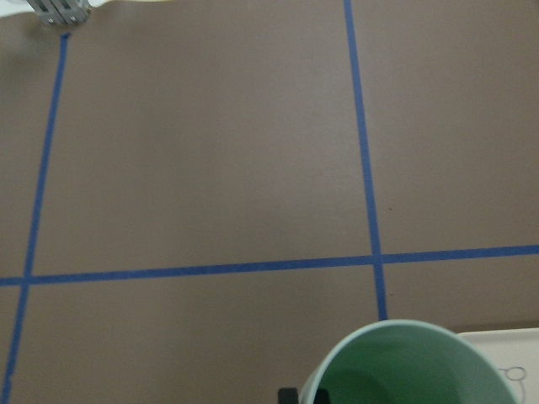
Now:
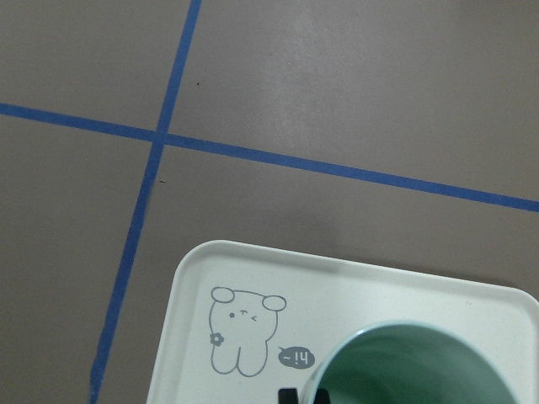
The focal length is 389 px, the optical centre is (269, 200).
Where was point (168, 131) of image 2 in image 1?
[382, 252]
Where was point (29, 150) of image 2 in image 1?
[286, 293]
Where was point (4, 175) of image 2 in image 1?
[275, 317]
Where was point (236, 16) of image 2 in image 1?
[398, 146]
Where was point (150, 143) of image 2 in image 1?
[371, 266]
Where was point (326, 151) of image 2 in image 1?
[509, 237]
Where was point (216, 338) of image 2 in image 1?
out of view
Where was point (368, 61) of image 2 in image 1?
[514, 154]
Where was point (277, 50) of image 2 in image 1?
[439, 164]
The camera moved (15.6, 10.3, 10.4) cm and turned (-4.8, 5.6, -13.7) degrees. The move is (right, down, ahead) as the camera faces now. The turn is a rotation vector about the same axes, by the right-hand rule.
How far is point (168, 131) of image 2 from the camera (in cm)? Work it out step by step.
In image 1: (382, 252)
Lens distortion: small
With the camera's turn undone = (382, 252) rotated by (4.8, -5.6, 13.7) degrees = (330, 239)
Disparity in x = 330 - 168 = 162 px
Pixels from centre = 330 - 269 = 61 px
Depth = (focal length × move right - pixels from centre × move ahead) / disparity = (389 × 15.6 - 61 × 10.4) / 162 = (6068.4 - 634.4) / 162 = 5434 / 162 = 33.5 cm
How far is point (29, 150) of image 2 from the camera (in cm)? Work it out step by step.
In image 1: (286, 293)
Lens distortion: small
With the camera's turn undone = (286, 293) rotated by (4.8, -5.6, 13.7) degrees = (230, 257)
Disparity in x = 230 - 29 = 201 px
Pixels from centre = 230 - 269 = -39 px
Depth = (focal length × move right - pixels from centre × move ahead) / disparity = (389 × 15.6 - (-39) × 10.4) / 201 = (6068.4 - (-405.6)) / 201 = 6474 / 201 = 32.2 cm
